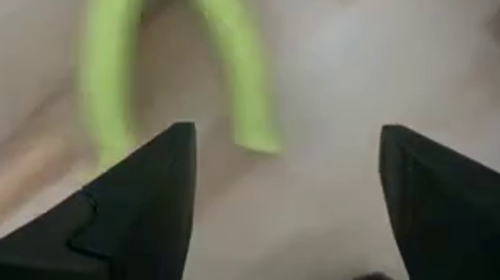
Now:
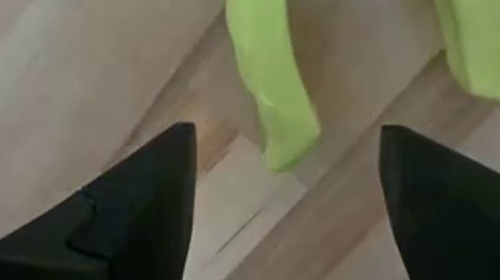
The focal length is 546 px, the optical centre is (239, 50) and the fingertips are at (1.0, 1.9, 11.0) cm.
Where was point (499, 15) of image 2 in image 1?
[266, 96]
